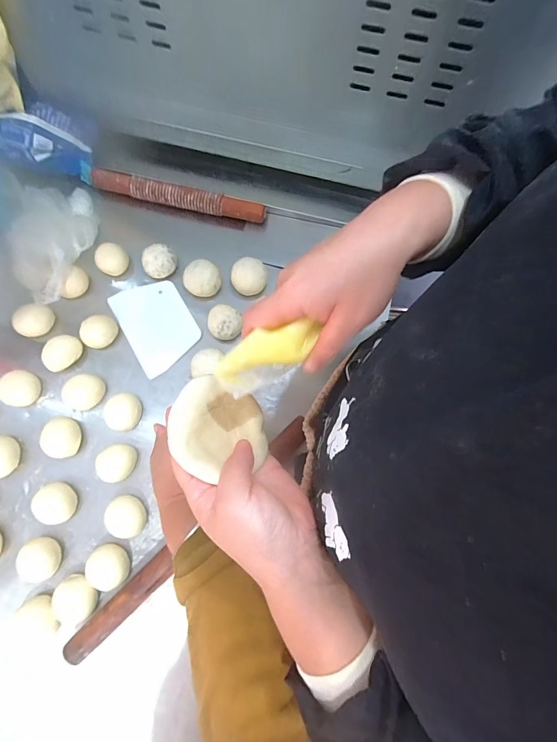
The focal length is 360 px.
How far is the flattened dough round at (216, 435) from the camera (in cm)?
28.1
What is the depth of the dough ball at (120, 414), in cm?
51.9
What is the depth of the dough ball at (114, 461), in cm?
50.7
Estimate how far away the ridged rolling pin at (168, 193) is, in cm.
59.7
